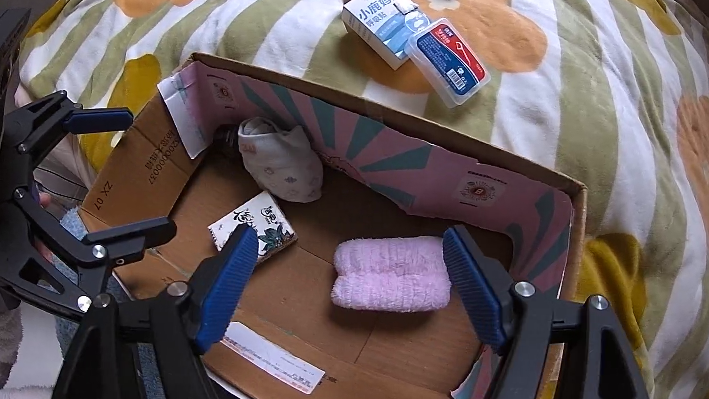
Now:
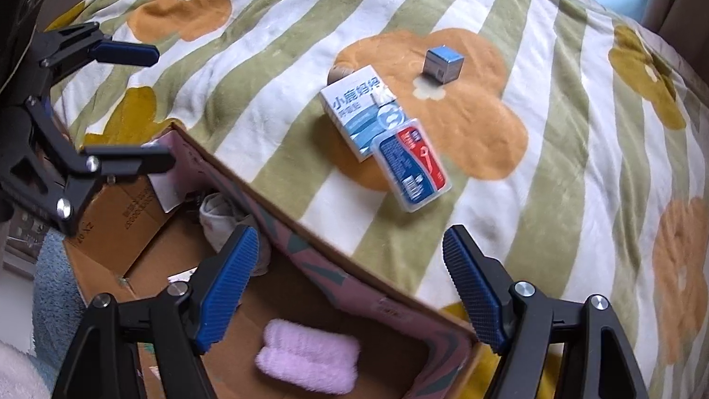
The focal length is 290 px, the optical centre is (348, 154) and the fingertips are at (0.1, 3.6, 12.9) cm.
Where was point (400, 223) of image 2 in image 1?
[450, 119]
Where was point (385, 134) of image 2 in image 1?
[418, 33]
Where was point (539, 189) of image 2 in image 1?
[569, 76]
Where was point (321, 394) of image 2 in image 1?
[419, 315]
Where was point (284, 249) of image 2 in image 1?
[341, 161]
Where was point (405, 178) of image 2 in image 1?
[448, 71]
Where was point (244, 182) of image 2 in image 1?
[295, 78]
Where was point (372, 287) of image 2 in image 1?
[462, 156]
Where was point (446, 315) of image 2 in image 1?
[544, 167]
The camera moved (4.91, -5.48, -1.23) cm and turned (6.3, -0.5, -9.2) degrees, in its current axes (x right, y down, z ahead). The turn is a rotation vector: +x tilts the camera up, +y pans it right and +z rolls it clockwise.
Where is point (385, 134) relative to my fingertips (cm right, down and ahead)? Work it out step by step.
Match in image 1: (418, 33)
Lens distortion: too large to triangulate
Depth by eye: about 27.0 cm
Right of the camera = (x - centre x) * depth / focal length = (385 - 348) * 27.0 / 290 = 3.4 cm
Down from the camera = (y - centre y) * depth / focal length = (134 - 154) * 27.0 / 290 = -1.9 cm
From the fingertips = (right, down, depth) - fingertips = (3.4, -1.9, 27.0) - (0.1, 3.6, 12.9) = (3.3, -5.5, 14.1) cm
Between the fingers? no
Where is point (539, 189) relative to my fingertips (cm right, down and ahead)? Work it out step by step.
Match in image 1: (569, 76)
Lens distortion: too large to triangulate
Depth by eye: about 25.2 cm
Right of the camera: about 19.8 cm
Down from the camera: about 3.6 cm
From the fingertips = (right, down, depth) - fingertips = (19.8, 3.6, 25.2) - (0.1, 3.6, 12.9) = (19.7, 0.0, 12.3) cm
Between the fingers? no
